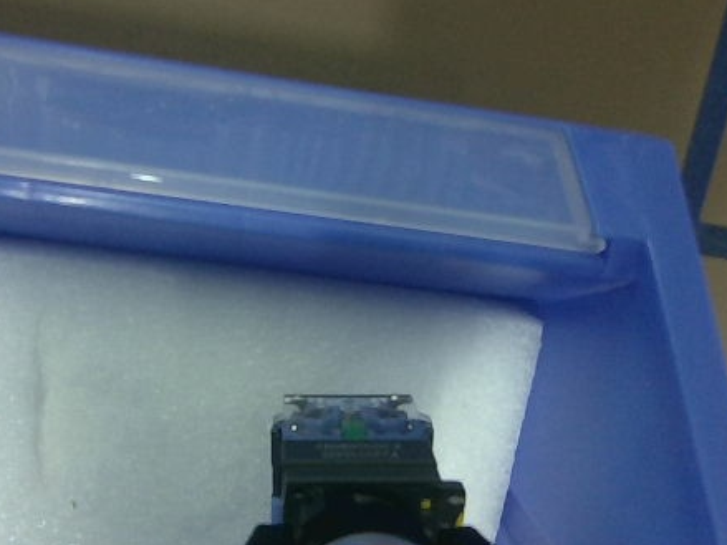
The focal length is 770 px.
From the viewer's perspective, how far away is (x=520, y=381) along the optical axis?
0.22 metres

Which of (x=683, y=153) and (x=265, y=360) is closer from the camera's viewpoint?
(x=265, y=360)

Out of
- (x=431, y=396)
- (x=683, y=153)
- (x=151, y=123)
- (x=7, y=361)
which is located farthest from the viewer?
(x=683, y=153)

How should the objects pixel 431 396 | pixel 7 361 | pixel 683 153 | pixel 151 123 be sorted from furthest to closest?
pixel 683 153
pixel 431 396
pixel 7 361
pixel 151 123

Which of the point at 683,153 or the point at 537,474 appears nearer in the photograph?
the point at 537,474

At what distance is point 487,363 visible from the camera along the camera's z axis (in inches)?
8.43

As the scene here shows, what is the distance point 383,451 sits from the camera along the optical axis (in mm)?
175

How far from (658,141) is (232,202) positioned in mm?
104

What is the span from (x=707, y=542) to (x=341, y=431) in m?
0.08

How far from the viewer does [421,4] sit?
222 millimetres

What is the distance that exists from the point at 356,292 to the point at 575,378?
0.06 m

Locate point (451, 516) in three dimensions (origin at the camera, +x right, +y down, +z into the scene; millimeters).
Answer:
(19, 52, 165)

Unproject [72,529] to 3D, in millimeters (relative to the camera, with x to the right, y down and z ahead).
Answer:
(-80, 71, 205)

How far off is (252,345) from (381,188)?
2.44 inches

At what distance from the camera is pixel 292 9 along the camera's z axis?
0.22 meters

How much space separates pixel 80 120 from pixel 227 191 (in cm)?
3.4

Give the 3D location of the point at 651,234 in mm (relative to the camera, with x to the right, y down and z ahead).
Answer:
(63, -8, 174)

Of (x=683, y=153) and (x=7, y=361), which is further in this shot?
(x=683, y=153)

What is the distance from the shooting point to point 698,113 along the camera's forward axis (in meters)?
0.24

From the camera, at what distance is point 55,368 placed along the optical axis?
195mm

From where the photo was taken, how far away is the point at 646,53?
237 millimetres

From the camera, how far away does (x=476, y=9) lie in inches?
8.87

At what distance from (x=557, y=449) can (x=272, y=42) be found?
135mm
